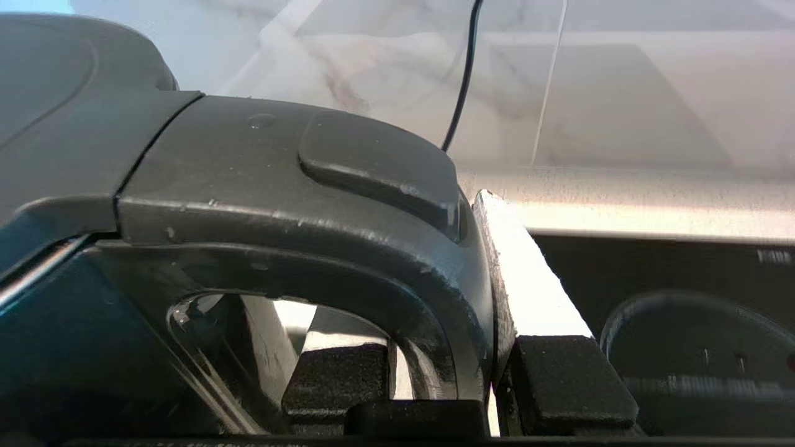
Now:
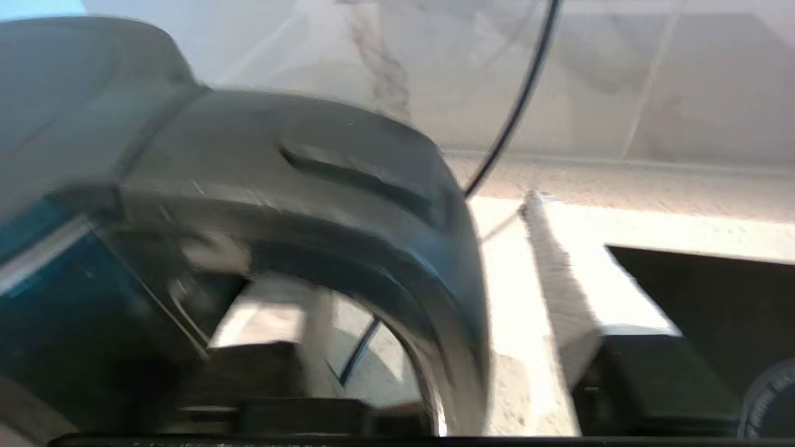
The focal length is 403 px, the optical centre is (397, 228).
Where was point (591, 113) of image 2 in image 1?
[506, 131]
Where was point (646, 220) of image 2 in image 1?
[551, 209]
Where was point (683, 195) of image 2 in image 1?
[577, 190]
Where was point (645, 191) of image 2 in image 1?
[549, 188]
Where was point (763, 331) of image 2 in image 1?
[624, 283]
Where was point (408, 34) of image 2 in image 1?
[365, 73]
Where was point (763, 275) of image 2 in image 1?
[628, 245]
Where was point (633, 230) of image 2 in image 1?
[541, 218]
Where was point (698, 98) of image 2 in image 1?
[578, 119]
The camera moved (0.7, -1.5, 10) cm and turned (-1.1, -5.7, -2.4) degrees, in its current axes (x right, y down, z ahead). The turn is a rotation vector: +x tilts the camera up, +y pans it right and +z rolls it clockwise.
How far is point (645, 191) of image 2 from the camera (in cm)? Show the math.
In image 1: (549, 188)
Lens distortion: small
Without the rotation = (549, 188) rotated by (1.1, 5.7, 2.4) degrees = (599, 186)
Disparity in x = 599 − 645 = -46 px
Pixels from centre = 599 − 397 = 202 px
Depth = (focal length × move right − pixels from centre × move ahead) ÷ disparity = (403 × 0.7 − 202 × 10) ÷ (-46) = (282.1 − 2020) ÷ (-46) = -1737.9 ÷ (-46) = 37.8 cm
